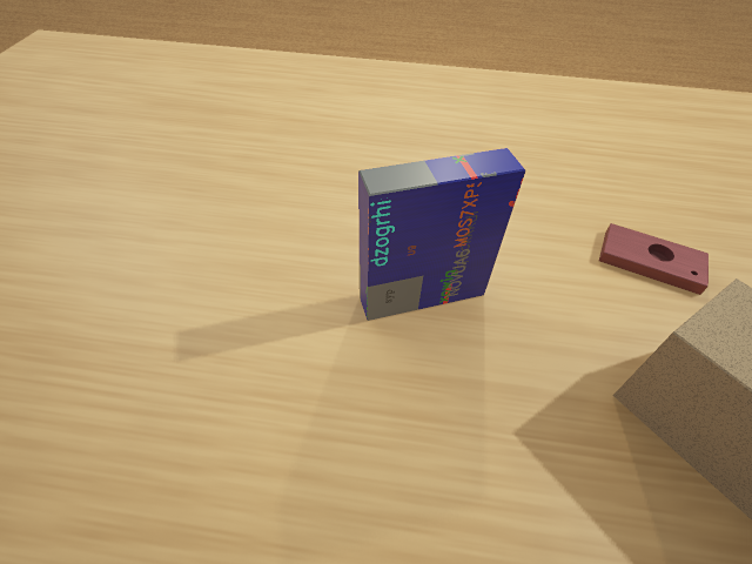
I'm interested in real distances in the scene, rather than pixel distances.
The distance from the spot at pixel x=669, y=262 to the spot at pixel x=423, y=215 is 0.22 m.
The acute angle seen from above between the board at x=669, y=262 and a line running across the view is 27 degrees.
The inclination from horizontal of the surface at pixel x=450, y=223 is 90 degrees.
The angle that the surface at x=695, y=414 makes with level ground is 90 degrees.
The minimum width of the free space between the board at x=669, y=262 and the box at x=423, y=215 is 0.11 m.
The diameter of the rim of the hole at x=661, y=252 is 0.02 m.
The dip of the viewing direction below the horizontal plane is 50 degrees.
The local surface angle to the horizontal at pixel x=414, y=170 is 0 degrees.
